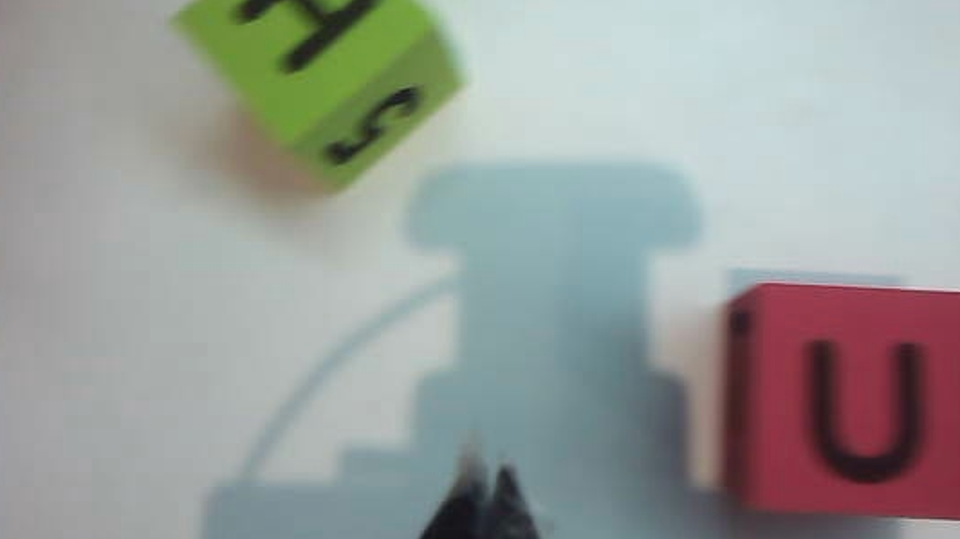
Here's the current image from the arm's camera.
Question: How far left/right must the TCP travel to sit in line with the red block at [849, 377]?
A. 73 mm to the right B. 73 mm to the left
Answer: A. 73 mm to the right

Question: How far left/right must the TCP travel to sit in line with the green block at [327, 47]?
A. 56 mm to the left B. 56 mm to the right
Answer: A. 56 mm to the left

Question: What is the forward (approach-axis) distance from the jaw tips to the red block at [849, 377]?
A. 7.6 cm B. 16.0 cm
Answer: A. 7.6 cm

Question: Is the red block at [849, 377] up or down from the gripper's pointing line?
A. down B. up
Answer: A. down

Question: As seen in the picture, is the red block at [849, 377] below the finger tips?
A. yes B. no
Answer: B. no

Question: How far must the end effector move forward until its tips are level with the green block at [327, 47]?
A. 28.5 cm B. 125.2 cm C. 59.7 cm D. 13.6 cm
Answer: D. 13.6 cm

